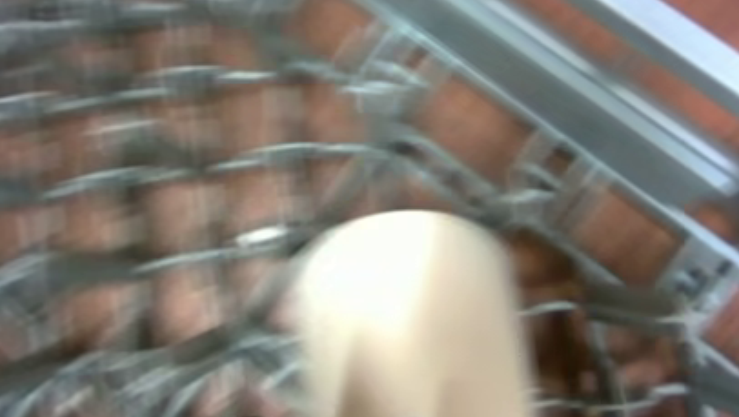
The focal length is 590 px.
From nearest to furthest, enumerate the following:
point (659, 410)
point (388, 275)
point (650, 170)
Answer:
1. point (388, 275)
2. point (650, 170)
3. point (659, 410)

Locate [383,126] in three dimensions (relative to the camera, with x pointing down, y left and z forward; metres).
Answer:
(-0.033, -0.005, 0.245)

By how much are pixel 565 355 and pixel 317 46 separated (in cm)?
16.7

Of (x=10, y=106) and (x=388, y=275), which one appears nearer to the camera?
(x=388, y=275)

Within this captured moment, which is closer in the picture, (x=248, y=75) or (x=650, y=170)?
(x=650, y=170)

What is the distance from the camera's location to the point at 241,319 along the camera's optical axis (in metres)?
0.240

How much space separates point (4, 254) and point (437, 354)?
7.95 inches

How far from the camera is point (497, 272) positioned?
7.28 inches

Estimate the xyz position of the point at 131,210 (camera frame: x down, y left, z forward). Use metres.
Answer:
(0.001, 0.103, 0.249)

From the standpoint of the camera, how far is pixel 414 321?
0.159 meters

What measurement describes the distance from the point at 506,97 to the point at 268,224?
0.365 ft

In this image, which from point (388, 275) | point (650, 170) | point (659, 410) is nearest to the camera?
point (388, 275)

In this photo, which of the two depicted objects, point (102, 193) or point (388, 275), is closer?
point (388, 275)

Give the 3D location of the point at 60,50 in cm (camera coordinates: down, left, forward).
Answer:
(-7.0, 13.6, 25.3)

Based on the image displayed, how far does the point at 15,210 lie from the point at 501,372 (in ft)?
0.714

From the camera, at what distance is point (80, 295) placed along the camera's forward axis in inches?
9.96

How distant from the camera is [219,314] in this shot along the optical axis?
0.798 ft

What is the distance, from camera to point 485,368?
15.2 centimetres

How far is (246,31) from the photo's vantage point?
253 millimetres

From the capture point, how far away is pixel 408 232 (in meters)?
0.180

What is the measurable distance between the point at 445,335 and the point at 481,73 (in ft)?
0.416

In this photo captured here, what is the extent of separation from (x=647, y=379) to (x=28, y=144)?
279mm

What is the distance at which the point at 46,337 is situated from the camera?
0.787ft
